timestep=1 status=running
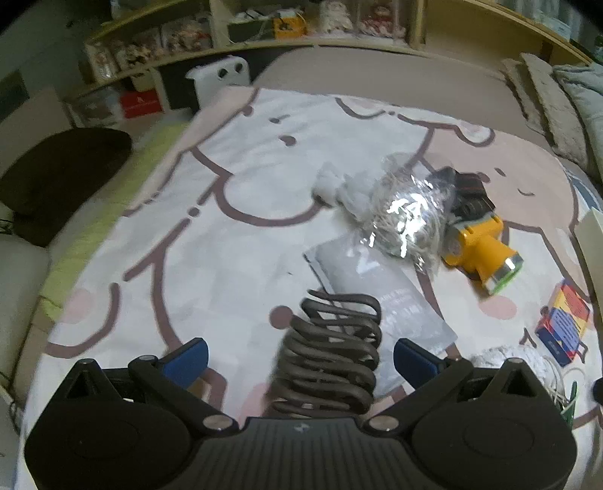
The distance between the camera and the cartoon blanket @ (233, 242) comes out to 25.9 cm.
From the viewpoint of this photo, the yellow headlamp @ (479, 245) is 22.4 cm away.
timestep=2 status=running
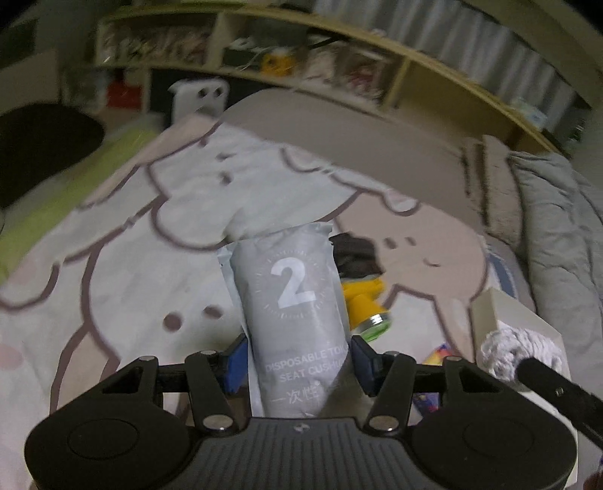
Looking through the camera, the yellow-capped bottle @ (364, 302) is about 30.2 cm away.
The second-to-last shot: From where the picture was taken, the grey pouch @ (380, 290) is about 21.2 cm away.
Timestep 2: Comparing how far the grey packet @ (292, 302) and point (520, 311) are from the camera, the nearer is the grey packet @ (292, 302).
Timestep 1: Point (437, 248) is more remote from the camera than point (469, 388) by 14.7 cm.
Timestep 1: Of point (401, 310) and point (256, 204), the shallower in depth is point (401, 310).
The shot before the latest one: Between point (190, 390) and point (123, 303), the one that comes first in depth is point (190, 390).
